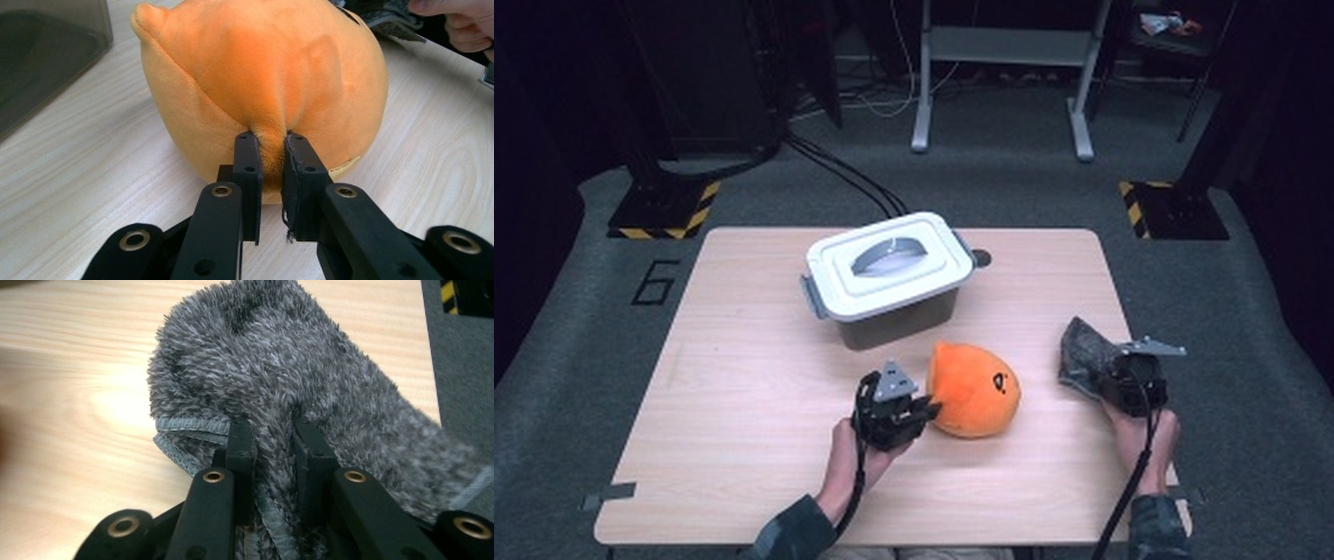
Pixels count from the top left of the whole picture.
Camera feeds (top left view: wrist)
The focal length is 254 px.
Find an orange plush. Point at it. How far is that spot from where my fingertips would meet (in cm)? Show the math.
Where the fingertips would meet: at (268, 157), depth ≈ 11.4 cm
Orange plush: at (262, 76), depth ≈ 9.5 cm
Ahead = object depth - fingertip depth = 9.5 - 11.4 = -1.9 cm
Right of the fingertips ≈ -0.4 cm
Down from the fingertips ≈ -3.1 cm
Total distance = sqrt(ahead^2 + right^2 + down^2) = sqrt((-1.9)^2 + (-0.4)^2 + (-3.1)^2) = 3.7 cm
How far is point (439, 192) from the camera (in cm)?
19.4
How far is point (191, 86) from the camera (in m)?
0.105
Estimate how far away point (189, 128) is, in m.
0.114
